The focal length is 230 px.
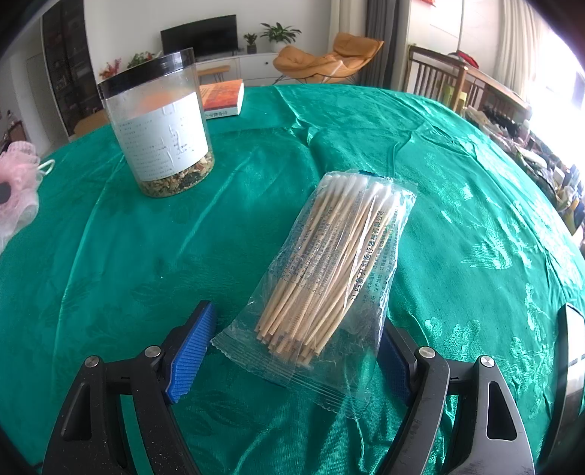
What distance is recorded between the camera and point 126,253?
13.8 centimetres

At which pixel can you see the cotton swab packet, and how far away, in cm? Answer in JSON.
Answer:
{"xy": [327, 273], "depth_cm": 10.1}

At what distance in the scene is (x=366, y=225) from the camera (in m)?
0.111

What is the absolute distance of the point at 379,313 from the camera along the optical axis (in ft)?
0.302

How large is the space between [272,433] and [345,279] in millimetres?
79

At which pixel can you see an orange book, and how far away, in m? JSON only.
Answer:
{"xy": [223, 96], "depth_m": 0.291}

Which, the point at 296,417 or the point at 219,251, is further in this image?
the point at 219,251

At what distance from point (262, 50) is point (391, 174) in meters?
2.697

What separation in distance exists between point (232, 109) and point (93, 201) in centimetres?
21.5

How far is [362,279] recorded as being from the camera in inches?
3.88

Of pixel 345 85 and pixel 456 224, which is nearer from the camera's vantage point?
pixel 456 224

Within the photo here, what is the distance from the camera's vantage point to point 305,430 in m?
0.076

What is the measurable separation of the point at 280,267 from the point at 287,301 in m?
0.019

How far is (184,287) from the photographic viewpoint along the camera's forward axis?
0.403 ft

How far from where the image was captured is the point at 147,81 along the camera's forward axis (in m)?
0.105

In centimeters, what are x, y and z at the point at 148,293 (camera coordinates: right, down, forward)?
(-8.8, 3.4, 11.9)

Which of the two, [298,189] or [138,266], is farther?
[298,189]

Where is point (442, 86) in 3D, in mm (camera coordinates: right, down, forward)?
(1252, -1270, 1317)

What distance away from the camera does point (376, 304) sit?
94 millimetres
